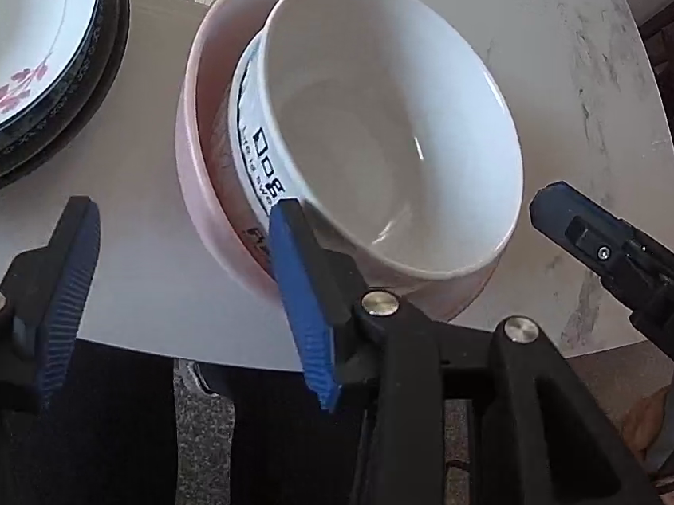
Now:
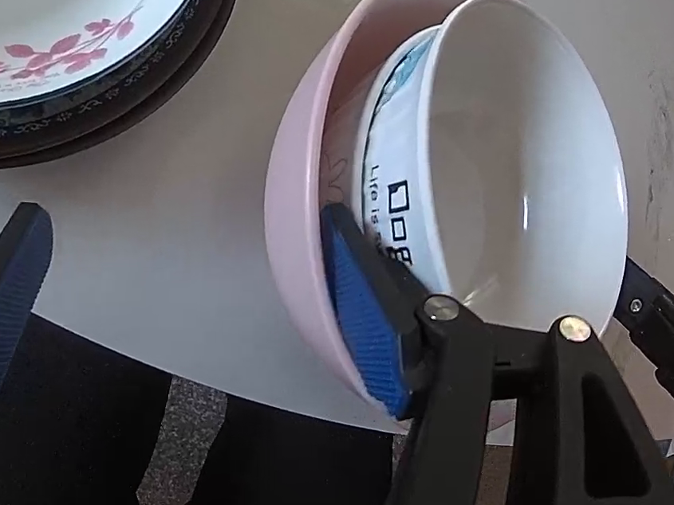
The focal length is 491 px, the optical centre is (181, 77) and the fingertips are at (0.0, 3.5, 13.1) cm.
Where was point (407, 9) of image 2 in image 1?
[254, 7]
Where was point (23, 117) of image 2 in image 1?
out of view
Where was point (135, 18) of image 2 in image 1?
[49, 62]
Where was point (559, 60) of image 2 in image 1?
[411, 17]
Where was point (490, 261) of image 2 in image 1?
[402, 193]
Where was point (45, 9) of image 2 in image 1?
out of view
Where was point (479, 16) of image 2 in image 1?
out of view
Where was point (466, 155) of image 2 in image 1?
[349, 114]
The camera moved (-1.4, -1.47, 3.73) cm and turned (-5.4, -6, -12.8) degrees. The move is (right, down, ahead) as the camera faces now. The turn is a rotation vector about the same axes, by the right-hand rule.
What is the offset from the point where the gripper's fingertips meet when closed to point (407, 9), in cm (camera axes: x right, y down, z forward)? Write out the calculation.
In image 1: (254, 7)
Lens distortion: too large to triangulate
Depth by eye: about 13.9 cm
Right of the camera: about 7.0 cm
Down from the camera: about -2.1 cm
Offset = (right, down, depth) - fingertips = (7.0, -2.1, 13.9) - (0.0, 3.5, 13.1) = (7.0, -5.6, 0.8) cm
Between the fingers? no
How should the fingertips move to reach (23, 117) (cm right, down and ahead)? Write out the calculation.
In image 1: out of view, so can't triangulate
Depth by eye: about 13.9 cm
Right of the camera: about -4.7 cm
Down from the camera: about 1.2 cm
Offset = (right, down, depth) - fingertips = (-4.7, 1.2, 13.9) - (0.0, 3.5, 13.1) = (-4.7, -2.3, 0.8) cm
Between the fingers? no
